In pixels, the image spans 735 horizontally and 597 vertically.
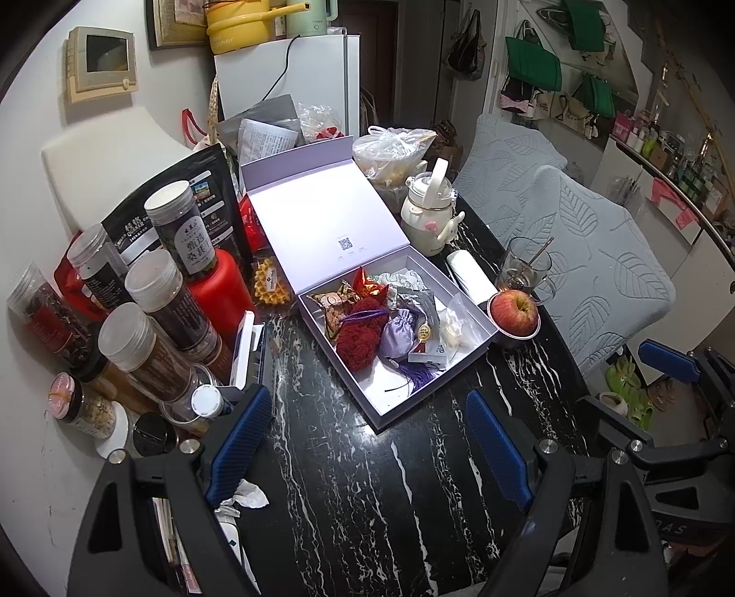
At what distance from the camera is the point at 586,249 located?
0.481 m

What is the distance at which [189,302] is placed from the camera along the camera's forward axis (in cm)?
25.9

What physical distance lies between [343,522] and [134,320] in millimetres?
326

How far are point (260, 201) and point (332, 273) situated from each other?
0.189 m

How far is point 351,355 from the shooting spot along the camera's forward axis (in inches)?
14.58

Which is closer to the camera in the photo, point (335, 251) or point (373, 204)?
point (335, 251)

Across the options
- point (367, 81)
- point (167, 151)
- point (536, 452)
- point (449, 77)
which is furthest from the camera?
point (367, 81)

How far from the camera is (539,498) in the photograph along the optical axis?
2.04 inches

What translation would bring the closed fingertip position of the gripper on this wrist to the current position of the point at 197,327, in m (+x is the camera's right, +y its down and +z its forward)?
(-0.189, -0.017, 0.146)

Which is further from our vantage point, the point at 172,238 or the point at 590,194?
the point at 590,194

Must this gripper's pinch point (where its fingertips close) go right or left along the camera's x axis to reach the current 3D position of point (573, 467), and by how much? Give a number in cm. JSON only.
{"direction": "right", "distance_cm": 6.4}

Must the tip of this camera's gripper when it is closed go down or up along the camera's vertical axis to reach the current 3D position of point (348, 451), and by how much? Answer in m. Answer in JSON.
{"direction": "down", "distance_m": 0.152}

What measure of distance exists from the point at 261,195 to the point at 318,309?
0.234 metres

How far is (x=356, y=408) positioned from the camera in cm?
37.9

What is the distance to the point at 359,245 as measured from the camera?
47.0 centimetres

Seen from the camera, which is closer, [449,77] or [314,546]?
[314,546]

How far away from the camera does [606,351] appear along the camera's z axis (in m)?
0.438

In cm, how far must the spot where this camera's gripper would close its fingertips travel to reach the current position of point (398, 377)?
28.6

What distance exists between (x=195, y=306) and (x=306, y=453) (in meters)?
0.232

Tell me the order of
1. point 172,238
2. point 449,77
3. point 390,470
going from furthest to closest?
point 449,77 > point 390,470 > point 172,238

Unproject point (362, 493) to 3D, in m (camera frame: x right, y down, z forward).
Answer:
(-0.005, 0.233, 0.307)

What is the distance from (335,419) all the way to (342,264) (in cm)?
24.1

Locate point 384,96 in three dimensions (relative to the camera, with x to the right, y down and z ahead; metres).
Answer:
(0.249, -2.955, 3.058)

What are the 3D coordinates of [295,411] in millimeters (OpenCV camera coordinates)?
(-100, 143, 374)

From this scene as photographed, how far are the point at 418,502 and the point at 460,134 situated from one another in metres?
2.616

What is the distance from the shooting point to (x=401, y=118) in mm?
3147

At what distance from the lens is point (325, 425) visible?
36.4 centimetres
